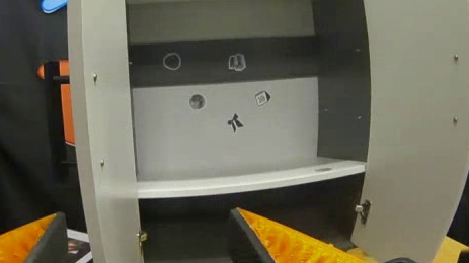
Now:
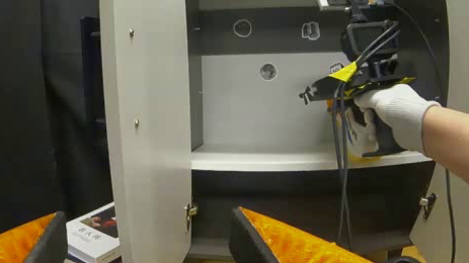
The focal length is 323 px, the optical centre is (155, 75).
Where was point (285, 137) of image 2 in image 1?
[217, 162]
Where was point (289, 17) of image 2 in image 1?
[216, 50]
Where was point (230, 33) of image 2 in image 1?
[160, 66]
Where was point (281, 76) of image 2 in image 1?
[209, 105]
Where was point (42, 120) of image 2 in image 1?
out of view
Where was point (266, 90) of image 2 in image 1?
[196, 119]
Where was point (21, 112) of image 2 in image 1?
out of view
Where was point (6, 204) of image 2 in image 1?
out of view
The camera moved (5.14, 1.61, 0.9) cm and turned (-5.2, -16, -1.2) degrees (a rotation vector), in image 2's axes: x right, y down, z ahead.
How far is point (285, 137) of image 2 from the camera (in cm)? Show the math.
Same point in image 1: (217, 162)
Lens distortion: too large to triangulate
Depth by eye: about 70.0 cm
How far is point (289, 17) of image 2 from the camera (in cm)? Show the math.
Same point in image 1: (216, 50)
Lens distortion: too large to triangulate
Depth by eye: about 67.6 cm
